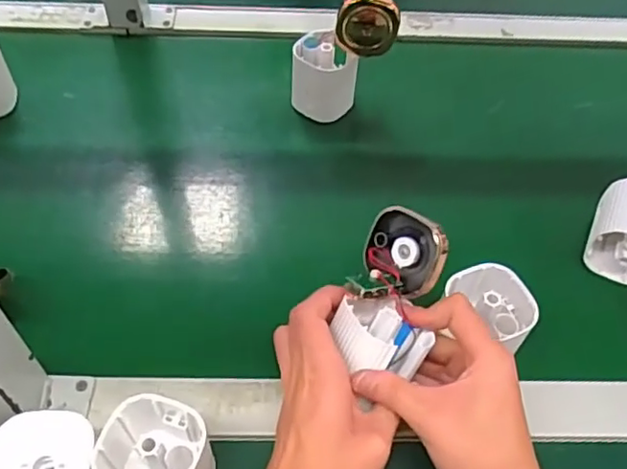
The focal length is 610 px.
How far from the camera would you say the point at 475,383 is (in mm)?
343

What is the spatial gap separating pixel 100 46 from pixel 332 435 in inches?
20.03

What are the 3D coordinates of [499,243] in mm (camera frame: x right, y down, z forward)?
(167, 8, 544)

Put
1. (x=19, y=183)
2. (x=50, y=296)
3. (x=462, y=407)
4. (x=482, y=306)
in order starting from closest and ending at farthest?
(x=462, y=407) → (x=482, y=306) → (x=50, y=296) → (x=19, y=183)

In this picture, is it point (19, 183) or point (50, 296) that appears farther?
point (19, 183)

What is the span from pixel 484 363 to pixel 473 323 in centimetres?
2.4

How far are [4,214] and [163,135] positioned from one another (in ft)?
0.54

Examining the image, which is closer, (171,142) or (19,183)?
(19,183)

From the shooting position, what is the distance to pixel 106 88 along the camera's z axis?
0.61 metres

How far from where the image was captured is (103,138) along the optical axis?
1.856 feet

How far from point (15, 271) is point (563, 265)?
442mm

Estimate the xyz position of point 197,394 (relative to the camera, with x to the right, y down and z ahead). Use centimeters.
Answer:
(-7.8, 10.8, 40.8)

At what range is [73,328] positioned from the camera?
45.2 centimetres

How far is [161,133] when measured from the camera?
0.57 meters

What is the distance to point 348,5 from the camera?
1.700 feet

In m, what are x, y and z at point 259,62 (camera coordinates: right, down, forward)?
(-0.056, -0.178, 0.628)

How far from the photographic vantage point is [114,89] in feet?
2.02

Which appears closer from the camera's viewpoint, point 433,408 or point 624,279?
point 433,408

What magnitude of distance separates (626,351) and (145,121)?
1.561ft

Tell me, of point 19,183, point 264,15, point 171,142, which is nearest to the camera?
point 19,183

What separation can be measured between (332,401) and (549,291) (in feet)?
0.93

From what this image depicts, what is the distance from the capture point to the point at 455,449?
1.112ft

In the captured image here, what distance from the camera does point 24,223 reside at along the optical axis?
18.48 inches
